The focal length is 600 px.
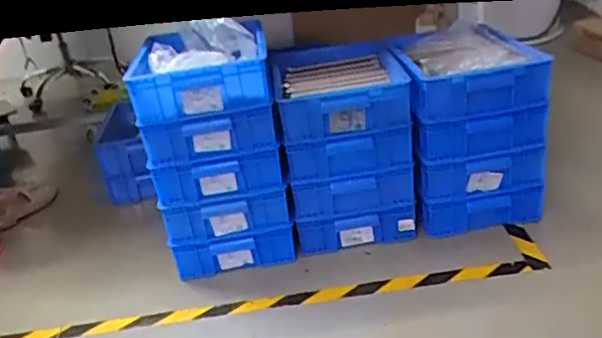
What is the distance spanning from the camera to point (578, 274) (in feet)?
4.27

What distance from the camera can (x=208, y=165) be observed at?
123.1cm

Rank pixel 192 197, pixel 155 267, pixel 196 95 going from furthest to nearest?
pixel 155 267 > pixel 192 197 > pixel 196 95

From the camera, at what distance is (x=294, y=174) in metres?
1.27

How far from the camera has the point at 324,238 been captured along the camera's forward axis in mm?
1373

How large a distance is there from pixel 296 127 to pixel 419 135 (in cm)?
26.8

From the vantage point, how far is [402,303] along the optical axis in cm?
128.2

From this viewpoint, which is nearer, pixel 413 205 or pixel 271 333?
pixel 271 333

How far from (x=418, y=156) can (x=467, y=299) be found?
0.33 m

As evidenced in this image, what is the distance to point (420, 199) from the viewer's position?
1.37 meters

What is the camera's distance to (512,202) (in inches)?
57.73

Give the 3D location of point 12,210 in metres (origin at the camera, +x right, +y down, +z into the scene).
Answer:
(-0.826, 0.119, 1.711)

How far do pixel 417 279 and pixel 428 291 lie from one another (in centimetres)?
4.1

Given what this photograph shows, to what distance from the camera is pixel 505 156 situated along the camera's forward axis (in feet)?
4.55

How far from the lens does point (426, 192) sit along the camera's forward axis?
136.5 centimetres

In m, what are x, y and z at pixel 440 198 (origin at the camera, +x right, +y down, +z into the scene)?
(0.321, 0.068, 1.374)

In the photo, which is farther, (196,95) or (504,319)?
(504,319)

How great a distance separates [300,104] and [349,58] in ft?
1.02

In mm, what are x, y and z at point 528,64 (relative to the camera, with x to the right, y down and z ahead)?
(488, -225, 1277)

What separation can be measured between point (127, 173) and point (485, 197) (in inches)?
36.73

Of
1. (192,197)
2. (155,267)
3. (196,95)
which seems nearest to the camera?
(196,95)

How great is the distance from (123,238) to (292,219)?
0.54m
